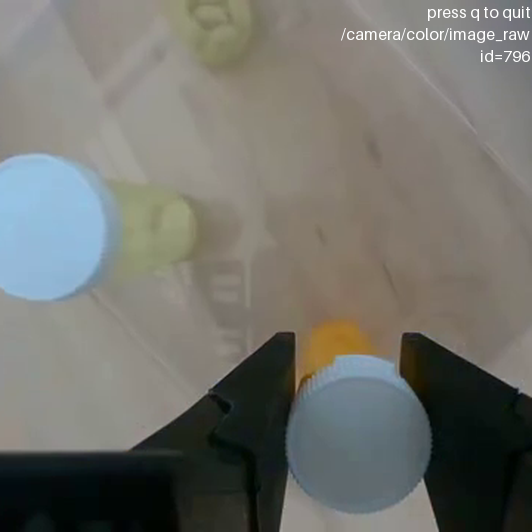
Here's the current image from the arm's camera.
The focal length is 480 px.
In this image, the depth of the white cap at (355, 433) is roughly 8.2 centimetres.
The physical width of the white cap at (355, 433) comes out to 2.5 centimetres.
